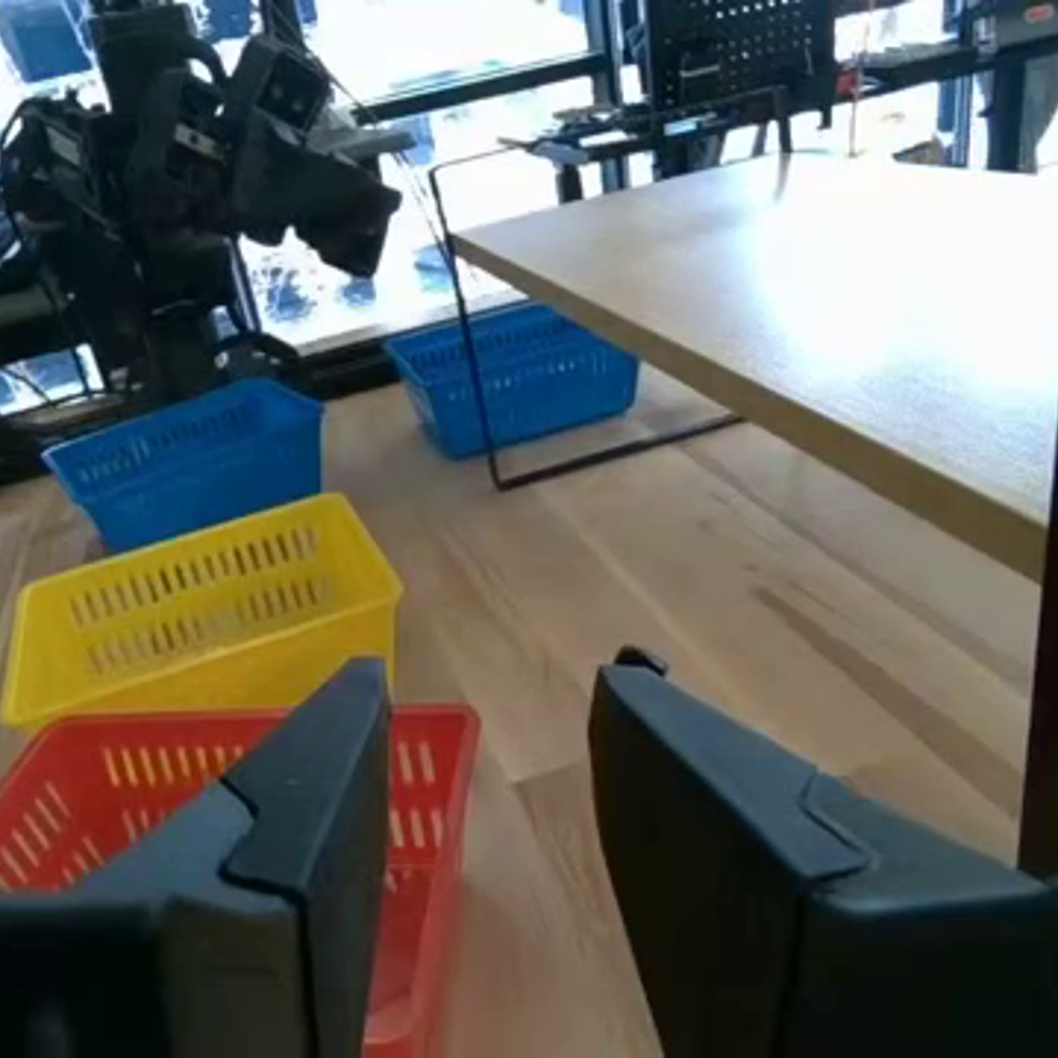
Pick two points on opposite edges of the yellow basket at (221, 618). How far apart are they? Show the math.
Physical size ~ 15.3 cm
Edges: (3, 691), (394, 574)
Size in the image = sqrt((394 - 3)**2 + (691 - 574)**2) = 408 px
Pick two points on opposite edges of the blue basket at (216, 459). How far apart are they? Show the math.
Physical size ~ 14.8 cm
Edges: (72, 499), (317, 425)
Size in the image = sqrt((317 - 72)**2 + (499 - 425)**2) = 256 px
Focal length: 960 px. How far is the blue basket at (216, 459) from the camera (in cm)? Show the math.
Distance from the camera = focal length * physical size / size in the image = 960 * 14.8 / 256 = 55.5 cm
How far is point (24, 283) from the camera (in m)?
1.08
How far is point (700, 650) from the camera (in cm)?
38.8
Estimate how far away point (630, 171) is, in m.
2.69
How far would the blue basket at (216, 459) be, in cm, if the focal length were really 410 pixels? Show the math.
Distance from the camera = focal length * physical size / size in the image = 410 * 14.8 / 256 = 23.7 cm
